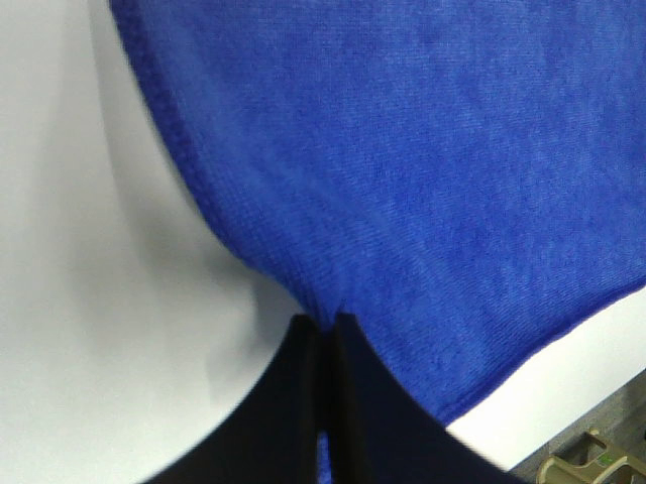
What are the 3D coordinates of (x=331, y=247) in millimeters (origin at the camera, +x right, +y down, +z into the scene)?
(3, 8, 146)

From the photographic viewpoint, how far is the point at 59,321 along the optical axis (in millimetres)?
111

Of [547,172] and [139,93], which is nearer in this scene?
[139,93]

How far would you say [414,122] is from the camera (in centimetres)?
16.0

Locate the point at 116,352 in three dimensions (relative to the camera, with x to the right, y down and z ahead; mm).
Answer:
(-49, 31, 119)

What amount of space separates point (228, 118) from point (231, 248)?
33 mm

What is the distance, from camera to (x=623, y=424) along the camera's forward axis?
4.763 feet

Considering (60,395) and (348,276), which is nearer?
(60,395)

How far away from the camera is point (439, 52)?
0.160 m

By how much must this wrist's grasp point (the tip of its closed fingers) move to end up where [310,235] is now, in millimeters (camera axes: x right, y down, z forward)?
(-3, -27, 20)

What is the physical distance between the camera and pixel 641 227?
0.872ft

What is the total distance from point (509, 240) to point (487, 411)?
0.075m

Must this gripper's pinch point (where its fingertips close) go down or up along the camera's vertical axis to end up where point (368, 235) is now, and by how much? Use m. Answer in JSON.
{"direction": "up", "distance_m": 0.027}

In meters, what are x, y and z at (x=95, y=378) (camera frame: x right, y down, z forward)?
(-0.053, 0.037, 0.117)

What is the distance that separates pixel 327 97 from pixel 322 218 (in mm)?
34

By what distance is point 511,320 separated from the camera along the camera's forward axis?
0.692 feet

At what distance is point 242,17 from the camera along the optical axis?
0.395ft

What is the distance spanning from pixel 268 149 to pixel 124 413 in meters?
0.075

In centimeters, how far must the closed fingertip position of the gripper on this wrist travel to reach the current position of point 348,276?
3.5

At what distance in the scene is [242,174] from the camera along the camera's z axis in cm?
12.6

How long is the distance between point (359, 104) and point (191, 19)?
5.3cm

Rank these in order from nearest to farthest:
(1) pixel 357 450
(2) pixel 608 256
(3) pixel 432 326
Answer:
(1) pixel 357 450 → (3) pixel 432 326 → (2) pixel 608 256

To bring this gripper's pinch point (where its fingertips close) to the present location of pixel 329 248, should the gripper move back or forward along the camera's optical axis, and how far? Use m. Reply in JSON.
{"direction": "forward", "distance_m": 0.025}

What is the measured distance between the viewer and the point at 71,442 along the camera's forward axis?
4.61 inches

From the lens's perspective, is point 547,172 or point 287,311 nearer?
point 287,311

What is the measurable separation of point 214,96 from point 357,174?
51 millimetres

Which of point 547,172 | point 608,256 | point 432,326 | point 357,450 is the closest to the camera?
point 357,450
